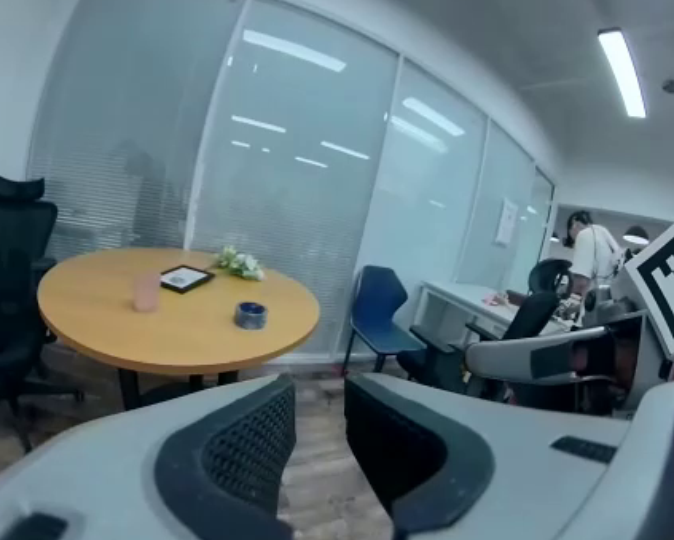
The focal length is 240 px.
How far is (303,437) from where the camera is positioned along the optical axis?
3.609 feet

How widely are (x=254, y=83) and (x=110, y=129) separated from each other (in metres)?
0.85

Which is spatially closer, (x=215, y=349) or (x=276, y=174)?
(x=215, y=349)

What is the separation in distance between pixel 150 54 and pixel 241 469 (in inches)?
68.65

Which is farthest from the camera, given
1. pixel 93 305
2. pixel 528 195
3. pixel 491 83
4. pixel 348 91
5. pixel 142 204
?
pixel 528 195

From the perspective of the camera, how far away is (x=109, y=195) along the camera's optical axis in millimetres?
945

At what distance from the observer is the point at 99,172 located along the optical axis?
88.6cm

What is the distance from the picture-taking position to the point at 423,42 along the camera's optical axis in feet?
4.73

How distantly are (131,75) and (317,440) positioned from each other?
2.21 meters

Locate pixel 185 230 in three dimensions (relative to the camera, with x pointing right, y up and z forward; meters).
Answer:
(-0.840, 0.218, 1.176)

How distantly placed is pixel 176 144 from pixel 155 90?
0.34 metres

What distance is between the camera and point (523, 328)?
0.82m

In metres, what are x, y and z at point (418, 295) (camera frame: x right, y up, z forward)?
(0.698, -0.221, 2.039)

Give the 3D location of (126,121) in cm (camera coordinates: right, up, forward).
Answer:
(-111.3, 79.3, 87.4)

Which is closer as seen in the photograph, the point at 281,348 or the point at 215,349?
the point at 215,349

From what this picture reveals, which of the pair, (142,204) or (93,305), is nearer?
(93,305)

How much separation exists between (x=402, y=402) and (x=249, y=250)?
1401 mm

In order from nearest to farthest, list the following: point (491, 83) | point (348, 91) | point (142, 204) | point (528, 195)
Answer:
point (142, 204)
point (348, 91)
point (491, 83)
point (528, 195)

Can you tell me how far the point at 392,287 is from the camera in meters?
1.77

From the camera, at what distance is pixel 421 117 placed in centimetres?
159.3

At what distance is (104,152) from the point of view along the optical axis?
0.87 m

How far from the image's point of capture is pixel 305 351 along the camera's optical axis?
1.73 m

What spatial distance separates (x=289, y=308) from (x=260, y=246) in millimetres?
690
